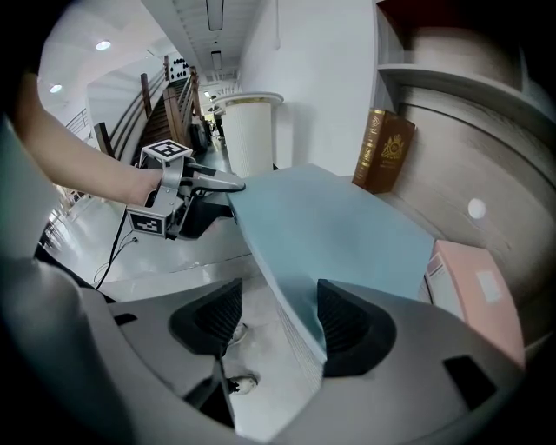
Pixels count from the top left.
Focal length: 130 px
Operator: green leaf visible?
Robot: no
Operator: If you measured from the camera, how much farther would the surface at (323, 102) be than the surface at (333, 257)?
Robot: The gap is 41.5 centimetres.
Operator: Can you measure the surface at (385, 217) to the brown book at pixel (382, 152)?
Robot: About 21.9 centimetres.
